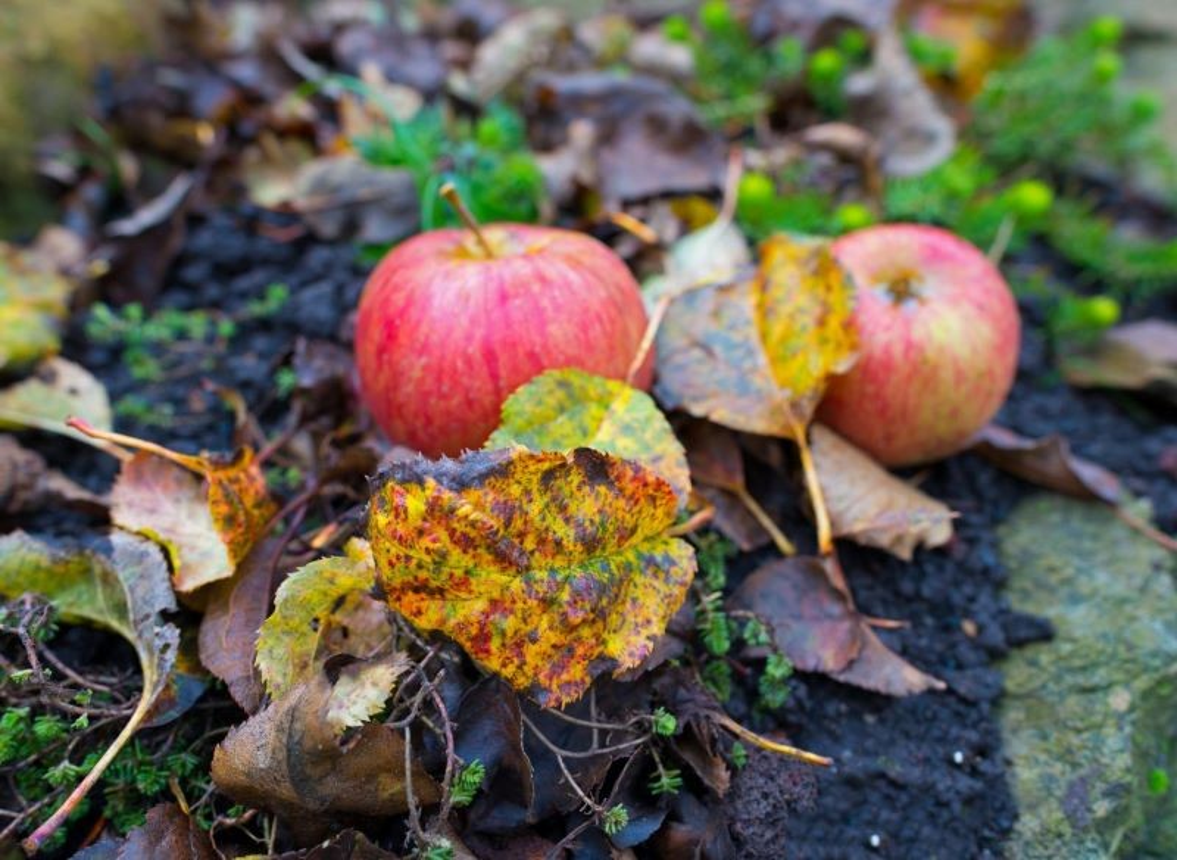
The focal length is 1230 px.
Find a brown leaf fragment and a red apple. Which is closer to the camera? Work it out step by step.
Brown leaf fragment: pixel (315, 765), depth ~ 23.4 cm
Red apple: pixel (489, 327), depth ~ 27.9 cm
Compare the depths: 23.4 < 27.9
Answer: brown leaf fragment
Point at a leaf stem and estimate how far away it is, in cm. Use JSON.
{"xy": [771, 744], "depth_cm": 26.5}
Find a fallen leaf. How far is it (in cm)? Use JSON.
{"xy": [533, 560], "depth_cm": 24.0}
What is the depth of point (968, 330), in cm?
30.6
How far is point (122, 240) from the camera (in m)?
0.385
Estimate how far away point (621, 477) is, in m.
0.248
